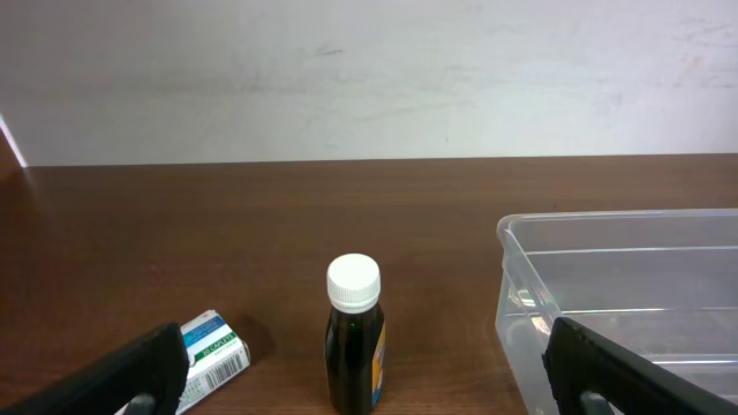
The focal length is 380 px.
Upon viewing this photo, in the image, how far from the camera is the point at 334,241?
0.429 metres

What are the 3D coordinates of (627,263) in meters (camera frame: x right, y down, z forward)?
(0.212, 0.045, 0.306)

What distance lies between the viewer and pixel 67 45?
0.540 m

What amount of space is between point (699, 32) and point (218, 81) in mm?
719

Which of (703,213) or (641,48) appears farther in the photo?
(641,48)

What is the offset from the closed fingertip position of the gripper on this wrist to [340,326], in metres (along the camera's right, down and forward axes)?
(-0.016, 0.034, 0.120)

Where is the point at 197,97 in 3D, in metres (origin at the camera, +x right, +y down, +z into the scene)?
(-0.268, -0.173, 0.579)

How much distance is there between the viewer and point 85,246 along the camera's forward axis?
0.425 meters

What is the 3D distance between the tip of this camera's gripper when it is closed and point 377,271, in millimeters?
119

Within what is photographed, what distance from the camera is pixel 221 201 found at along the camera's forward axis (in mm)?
514

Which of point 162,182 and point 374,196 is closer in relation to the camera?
point 374,196

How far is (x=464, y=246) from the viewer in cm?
41.7

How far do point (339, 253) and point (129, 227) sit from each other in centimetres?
26.9

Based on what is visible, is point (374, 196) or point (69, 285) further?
point (374, 196)

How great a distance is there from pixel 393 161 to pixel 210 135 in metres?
0.303

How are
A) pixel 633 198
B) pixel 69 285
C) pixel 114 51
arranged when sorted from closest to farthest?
pixel 69 285, pixel 633 198, pixel 114 51

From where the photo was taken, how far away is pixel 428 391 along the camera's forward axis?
0.266 metres

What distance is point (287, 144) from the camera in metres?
0.619

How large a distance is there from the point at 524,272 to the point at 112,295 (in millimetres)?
366

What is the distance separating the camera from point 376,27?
535 millimetres

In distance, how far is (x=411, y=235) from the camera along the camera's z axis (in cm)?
43.6

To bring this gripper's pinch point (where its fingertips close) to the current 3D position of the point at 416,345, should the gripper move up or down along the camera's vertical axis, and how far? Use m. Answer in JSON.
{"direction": "down", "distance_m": 0.077}

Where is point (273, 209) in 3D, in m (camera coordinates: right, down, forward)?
(-0.127, 0.001, 0.493)

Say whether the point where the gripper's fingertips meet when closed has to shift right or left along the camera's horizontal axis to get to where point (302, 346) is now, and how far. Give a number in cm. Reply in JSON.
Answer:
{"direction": "left", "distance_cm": 5.3}

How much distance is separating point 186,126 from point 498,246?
508 mm

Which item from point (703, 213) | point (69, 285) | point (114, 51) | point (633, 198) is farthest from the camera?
point (114, 51)

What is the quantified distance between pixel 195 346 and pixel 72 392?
0.226m
